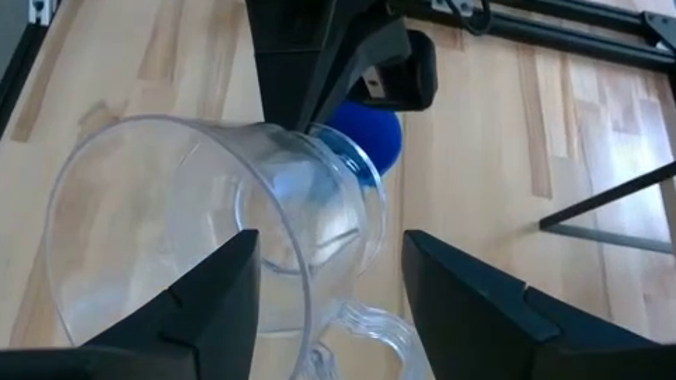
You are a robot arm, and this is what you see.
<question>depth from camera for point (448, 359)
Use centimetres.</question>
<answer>8.8 cm</answer>
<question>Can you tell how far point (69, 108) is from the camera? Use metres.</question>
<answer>0.402 m</answer>
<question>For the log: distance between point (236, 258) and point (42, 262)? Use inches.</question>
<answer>13.8 in</answer>
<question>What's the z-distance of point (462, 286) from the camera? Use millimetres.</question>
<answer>83 mm</answer>
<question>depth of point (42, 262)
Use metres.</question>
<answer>0.352 m</answer>
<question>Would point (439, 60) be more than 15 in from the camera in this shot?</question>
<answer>yes</answer>
